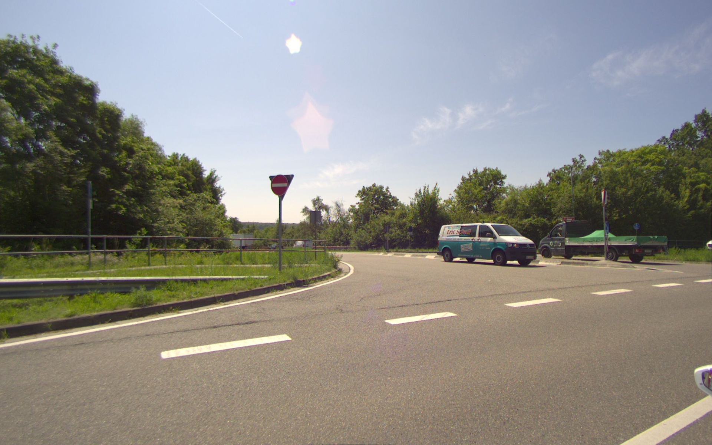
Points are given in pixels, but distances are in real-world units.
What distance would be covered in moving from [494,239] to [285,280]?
1090 centimetres

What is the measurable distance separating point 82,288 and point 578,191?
40635 millimetres

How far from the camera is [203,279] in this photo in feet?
26.7

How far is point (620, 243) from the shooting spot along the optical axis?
1946cm

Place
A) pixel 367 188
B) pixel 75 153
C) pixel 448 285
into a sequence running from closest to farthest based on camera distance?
pixel 448 285, pixel 75 153, pixel 367 188

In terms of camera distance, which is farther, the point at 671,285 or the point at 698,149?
the point at 698,149

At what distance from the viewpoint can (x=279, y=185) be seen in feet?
35.3

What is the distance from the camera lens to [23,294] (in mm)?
5811

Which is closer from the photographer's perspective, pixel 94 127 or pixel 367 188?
pixel 94 127

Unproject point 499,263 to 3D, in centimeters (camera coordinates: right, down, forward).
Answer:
(594, 157, 1538)

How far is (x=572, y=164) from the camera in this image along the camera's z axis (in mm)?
43477

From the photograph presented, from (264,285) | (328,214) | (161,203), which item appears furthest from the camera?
(328,214)

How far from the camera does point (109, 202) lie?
2125cm

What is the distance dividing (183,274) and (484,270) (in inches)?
370

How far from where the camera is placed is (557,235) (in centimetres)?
2291

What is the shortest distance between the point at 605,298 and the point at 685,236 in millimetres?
40559

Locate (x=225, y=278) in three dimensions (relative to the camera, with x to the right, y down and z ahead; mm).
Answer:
(-3057, 1167, 8361)

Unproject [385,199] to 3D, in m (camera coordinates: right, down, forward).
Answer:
(4.17, -3.84, 56.31)

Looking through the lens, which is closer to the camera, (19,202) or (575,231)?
(19,202)

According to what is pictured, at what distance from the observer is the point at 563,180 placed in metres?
43.6

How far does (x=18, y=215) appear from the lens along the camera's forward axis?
17588mm

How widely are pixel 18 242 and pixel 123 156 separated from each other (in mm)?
8228

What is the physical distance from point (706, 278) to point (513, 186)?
32.5 metres
